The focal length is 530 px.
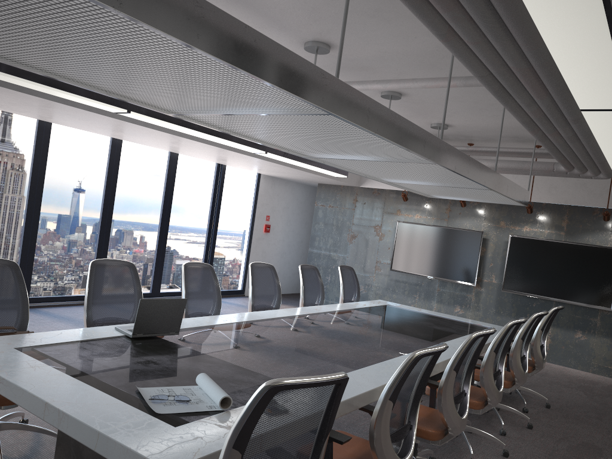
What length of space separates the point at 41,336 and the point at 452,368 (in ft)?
8.53

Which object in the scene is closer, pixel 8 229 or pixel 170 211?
pixel 8 229

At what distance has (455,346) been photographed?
4861 mm

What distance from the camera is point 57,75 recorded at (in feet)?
9.76

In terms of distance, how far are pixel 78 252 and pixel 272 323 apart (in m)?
4.41

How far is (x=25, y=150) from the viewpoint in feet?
23.2

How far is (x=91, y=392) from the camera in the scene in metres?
2.51

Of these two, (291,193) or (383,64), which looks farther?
(291,193)

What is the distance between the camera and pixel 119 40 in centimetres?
215

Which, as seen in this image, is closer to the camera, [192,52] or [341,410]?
[192,52]

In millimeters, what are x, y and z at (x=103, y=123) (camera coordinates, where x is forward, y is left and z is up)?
(6425, 2452, 1286)

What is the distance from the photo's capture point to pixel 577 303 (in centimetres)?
817

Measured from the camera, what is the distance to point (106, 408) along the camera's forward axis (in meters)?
2.35

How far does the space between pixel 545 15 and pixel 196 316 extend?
398 centimetres

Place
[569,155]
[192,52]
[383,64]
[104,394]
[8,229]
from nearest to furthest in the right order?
1. [192,52]
2. [104,394]
3. [383,64]
4. [569,155]
5. [8,229]

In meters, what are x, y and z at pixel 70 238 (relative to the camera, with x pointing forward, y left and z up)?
(7.74, 3.45, -0.13)

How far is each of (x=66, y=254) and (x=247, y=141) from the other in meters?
3.50

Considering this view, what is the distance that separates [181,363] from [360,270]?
7.50 m

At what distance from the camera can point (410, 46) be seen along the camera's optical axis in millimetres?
4667

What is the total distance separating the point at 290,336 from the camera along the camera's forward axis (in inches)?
171

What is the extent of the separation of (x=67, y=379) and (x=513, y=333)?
3.45 metres

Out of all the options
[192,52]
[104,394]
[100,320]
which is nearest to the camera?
[192,52]

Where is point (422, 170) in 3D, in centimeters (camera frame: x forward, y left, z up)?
(488, -108, 55)
